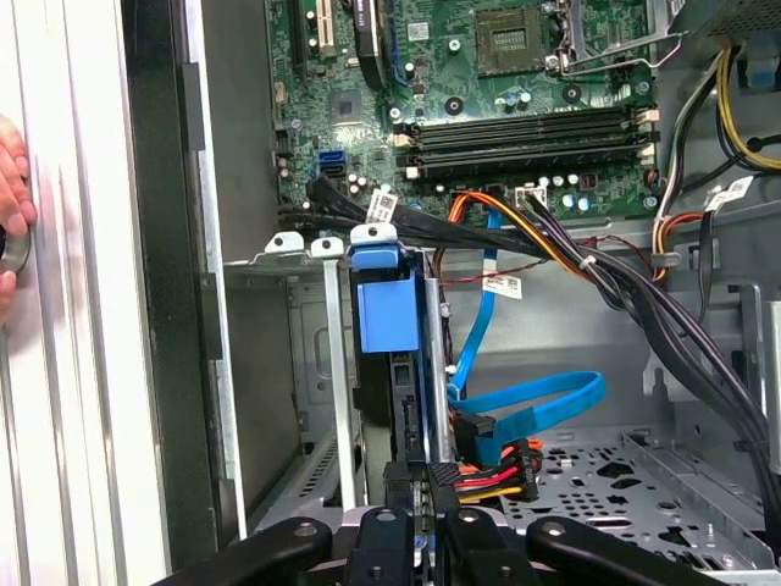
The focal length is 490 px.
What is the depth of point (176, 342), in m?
0.17
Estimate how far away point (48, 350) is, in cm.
36.7
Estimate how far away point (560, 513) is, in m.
0.23
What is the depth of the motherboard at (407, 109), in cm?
31.0
